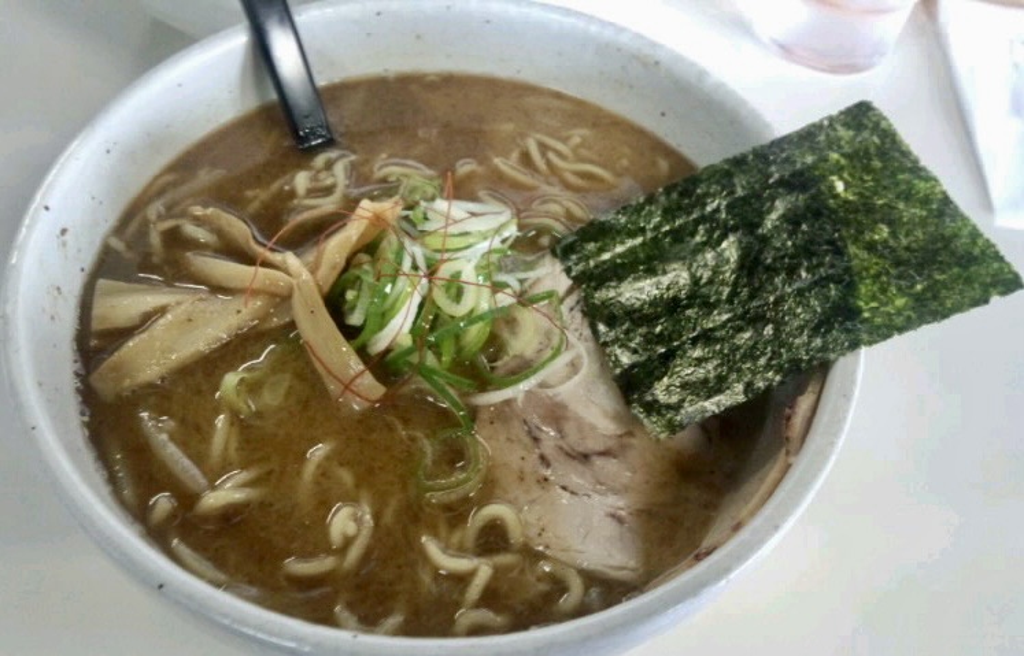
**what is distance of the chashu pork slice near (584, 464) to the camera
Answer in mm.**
around 345 mm

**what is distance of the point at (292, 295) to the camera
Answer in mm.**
around 357 mm

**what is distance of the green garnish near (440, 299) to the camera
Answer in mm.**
around 359 mm

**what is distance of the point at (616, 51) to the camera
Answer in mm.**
around 398 mm

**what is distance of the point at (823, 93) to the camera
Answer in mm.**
around 468 mm

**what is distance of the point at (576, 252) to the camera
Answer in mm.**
around 360 mm

